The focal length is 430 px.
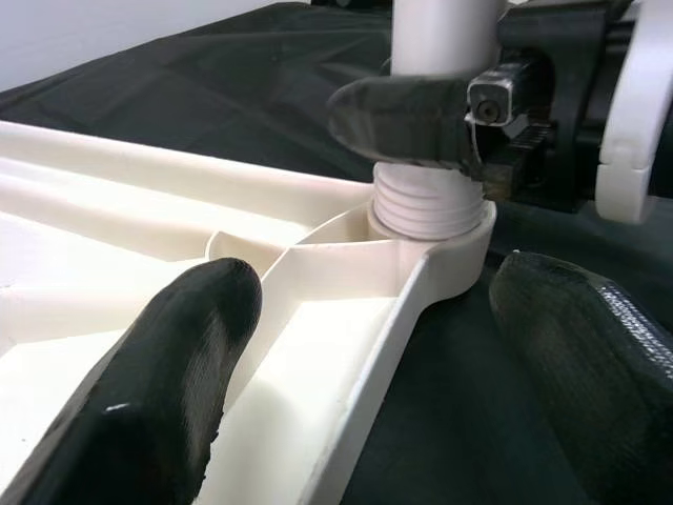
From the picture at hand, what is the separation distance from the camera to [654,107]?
89 millimetres

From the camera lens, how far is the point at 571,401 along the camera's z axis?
2.78 inches

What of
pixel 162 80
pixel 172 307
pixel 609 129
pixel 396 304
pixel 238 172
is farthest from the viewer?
pixel 162 80

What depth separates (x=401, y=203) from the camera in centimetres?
15.3

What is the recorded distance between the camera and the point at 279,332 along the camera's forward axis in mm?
162

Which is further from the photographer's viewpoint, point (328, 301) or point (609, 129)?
point (328, 301)

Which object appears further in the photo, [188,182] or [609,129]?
[188,182]

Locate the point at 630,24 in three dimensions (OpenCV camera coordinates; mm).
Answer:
(63, -49, 92)

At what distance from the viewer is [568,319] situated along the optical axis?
0.072 metres

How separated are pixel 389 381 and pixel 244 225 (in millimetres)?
103

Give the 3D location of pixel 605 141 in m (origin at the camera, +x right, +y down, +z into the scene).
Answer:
(0.060, -0.025, 0.096)

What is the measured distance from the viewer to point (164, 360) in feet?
0.201

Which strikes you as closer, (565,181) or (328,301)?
(565,181)

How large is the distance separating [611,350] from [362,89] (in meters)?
0.095

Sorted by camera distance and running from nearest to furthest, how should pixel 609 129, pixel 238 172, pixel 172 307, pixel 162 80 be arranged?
1. pixel 172 307
2. pixel 609 129
3. pixel 238 172
4. pixel 162 80

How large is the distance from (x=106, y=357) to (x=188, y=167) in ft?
0.534

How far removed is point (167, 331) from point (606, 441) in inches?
2.72

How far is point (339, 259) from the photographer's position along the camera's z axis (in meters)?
0.162

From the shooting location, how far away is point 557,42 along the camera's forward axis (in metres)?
0.097

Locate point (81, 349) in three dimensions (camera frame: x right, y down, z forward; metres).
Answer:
(-0.110, 0.042, 0.179)

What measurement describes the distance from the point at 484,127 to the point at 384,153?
0.033 m

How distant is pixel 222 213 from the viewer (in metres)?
0.213

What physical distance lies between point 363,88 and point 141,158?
0.145m
